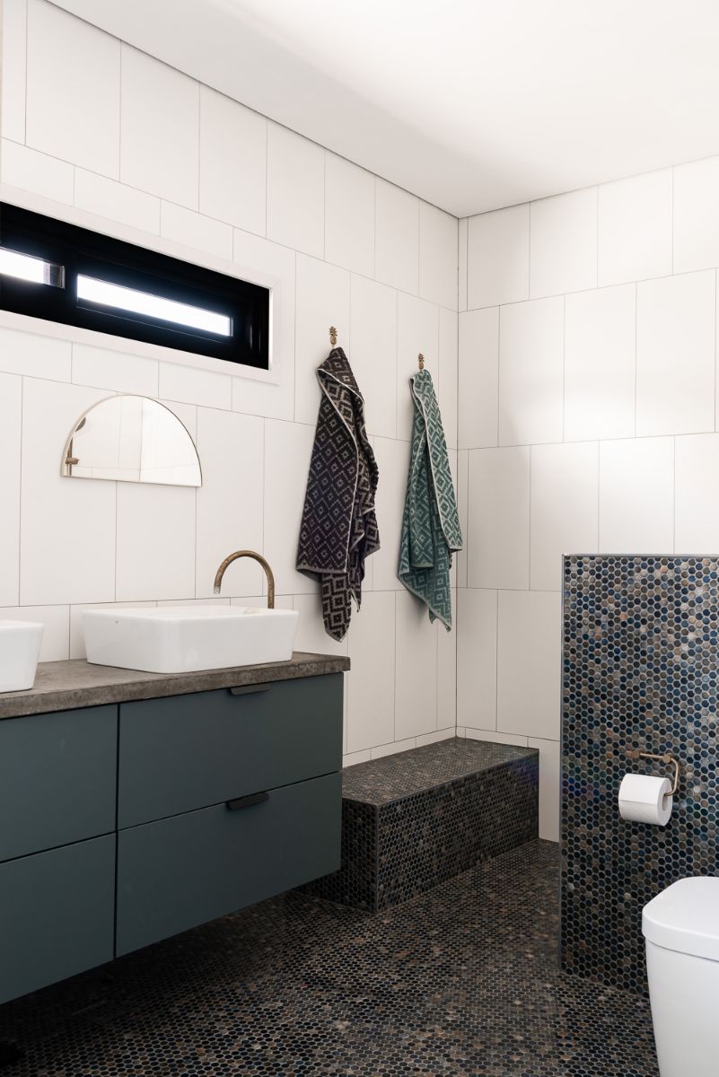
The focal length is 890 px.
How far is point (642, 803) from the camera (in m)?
2.230
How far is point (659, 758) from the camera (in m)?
2.348
